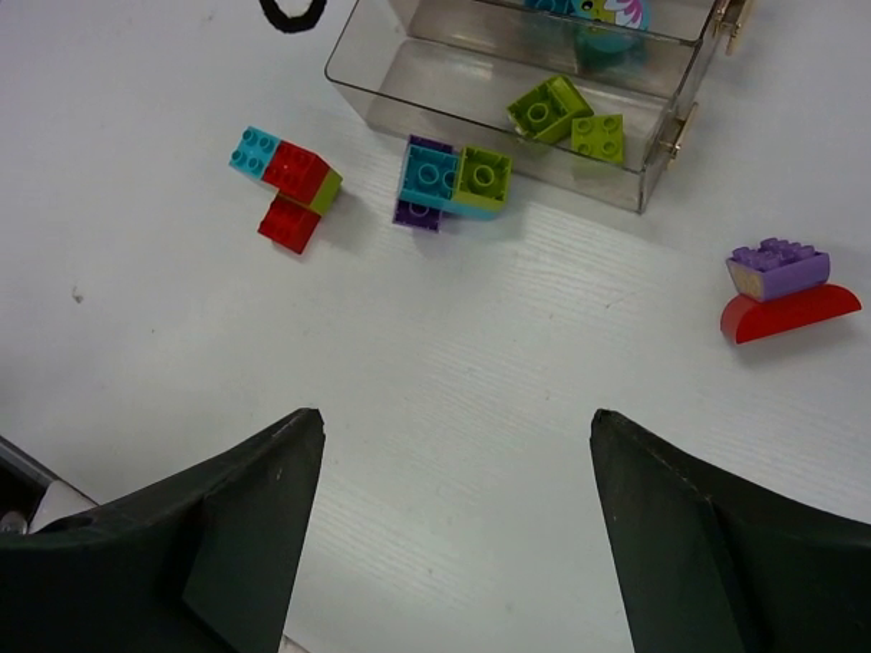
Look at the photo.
Question: To be placed on the lime brick at [543, 115], does the purple brick at [779, 269] have to go down or up in the frame?
Answer: Up.

Question: For the lime brick at [543, 115] to end up at the purple brick at [779, 269], does it shift right or left?
Answer: Right.

